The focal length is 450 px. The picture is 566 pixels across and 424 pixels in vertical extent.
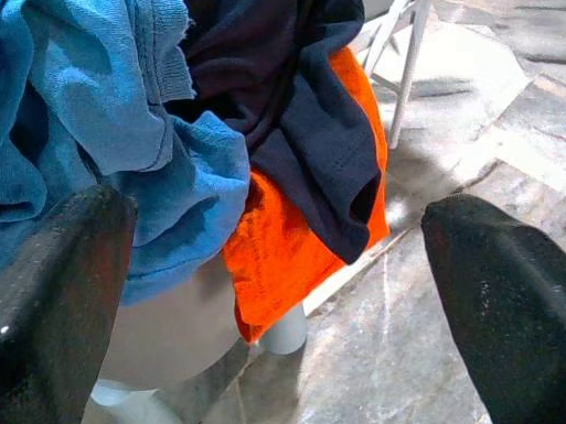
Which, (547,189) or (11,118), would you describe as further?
(547,189)

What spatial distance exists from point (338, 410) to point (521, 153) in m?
0.744

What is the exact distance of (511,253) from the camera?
7.4cm

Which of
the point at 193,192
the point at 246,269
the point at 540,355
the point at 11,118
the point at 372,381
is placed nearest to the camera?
the point at 540,355

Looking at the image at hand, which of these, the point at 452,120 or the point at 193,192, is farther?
the point at 452,120

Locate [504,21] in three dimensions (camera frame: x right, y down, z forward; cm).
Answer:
(68.5, -59.1, 139.7)

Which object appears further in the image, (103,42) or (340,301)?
(340,301)

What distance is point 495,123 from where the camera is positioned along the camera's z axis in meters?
1.124

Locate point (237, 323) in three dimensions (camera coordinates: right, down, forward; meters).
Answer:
(-0.027, 0.066, 0.263)

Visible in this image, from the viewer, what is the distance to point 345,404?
0.714 meters

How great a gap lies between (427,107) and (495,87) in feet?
0.707

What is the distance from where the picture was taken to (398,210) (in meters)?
0.953

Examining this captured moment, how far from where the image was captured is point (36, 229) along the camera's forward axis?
74 mm

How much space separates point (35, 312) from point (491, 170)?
1.103 meters

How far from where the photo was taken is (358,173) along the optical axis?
0.196 metres

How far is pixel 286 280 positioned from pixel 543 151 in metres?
1.044

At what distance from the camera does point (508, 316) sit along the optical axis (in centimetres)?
7.3

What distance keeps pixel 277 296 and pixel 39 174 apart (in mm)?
149

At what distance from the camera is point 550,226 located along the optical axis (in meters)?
0.945

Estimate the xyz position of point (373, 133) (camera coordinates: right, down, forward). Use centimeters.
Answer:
(4.1, -3.6, 20.6)

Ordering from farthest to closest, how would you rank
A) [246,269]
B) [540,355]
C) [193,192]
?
[246,269]
[193,192]
[540,355]

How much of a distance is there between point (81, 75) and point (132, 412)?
47.0 cm

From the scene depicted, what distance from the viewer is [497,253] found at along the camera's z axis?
0.249 feet
